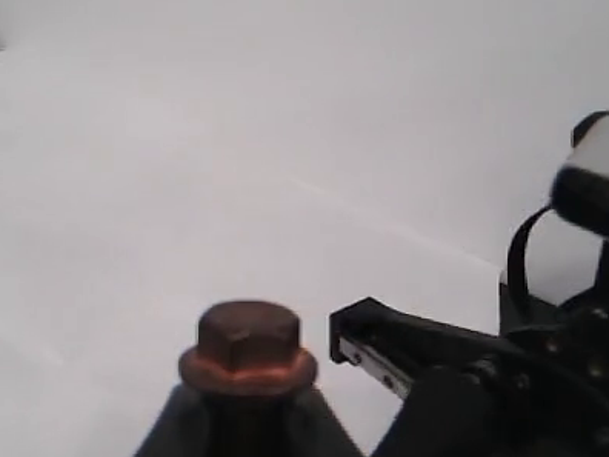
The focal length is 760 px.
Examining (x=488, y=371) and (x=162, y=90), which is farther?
(x=162, y=90)

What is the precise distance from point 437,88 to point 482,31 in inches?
2.21

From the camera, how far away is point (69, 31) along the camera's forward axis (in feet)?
2.351

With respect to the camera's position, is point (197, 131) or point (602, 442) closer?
point (602, 442)

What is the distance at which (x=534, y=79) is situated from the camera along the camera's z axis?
60.0 cm

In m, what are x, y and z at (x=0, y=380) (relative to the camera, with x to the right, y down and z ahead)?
(-0.184, 0.093, 0.448)

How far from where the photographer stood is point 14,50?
0.737 m

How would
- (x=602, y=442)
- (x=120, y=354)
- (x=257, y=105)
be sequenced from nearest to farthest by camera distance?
(x=602, y=442), (x=120, y=354), (x=257, y=105)

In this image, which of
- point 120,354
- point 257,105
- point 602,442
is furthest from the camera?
point 257,105

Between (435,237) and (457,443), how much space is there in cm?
51.0

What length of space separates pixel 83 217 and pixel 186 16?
0.211 metres

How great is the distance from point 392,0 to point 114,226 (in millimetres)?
281

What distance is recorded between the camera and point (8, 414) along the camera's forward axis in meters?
0.432

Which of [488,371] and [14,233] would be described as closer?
[488,371]

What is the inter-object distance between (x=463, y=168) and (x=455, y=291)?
104 mm

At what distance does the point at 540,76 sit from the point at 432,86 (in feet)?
0.265

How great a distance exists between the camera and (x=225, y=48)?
672 mm

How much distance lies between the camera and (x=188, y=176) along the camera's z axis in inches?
25.92

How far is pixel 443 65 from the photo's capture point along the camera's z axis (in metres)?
0.619

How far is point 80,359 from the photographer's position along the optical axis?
1.567 ft

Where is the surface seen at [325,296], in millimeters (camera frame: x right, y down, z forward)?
(16, 53, 594)

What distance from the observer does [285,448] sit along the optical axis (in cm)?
9.7

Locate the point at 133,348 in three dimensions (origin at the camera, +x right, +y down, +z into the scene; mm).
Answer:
(-114, 80, 497)
